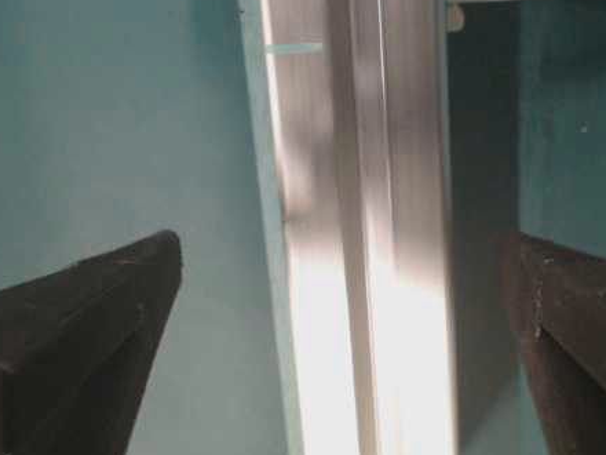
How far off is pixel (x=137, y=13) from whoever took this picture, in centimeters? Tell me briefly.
Pixel (x=137, y=13) has a depth from the camera of 20.3 centimeters.

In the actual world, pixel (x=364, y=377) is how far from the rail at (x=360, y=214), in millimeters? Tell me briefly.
The distance separating pixel (x=364, y=377) and the rail at (x=360, y=214) is roughly 34 millimeters.

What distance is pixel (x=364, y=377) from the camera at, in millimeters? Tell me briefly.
The z-distance from the camera to pixel (x=364, y=377) is 175 millimeters.

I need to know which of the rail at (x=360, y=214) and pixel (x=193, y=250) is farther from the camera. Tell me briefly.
Of the pair the rail at (x=360, y=214) and pixel (x=193, y=250), the one farther out is pixel (x=193, y=250).

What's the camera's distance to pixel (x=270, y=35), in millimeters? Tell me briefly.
From the lens, pixel (x=270, y=35) is about 148 millimeters away.

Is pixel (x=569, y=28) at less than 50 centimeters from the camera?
Yes.

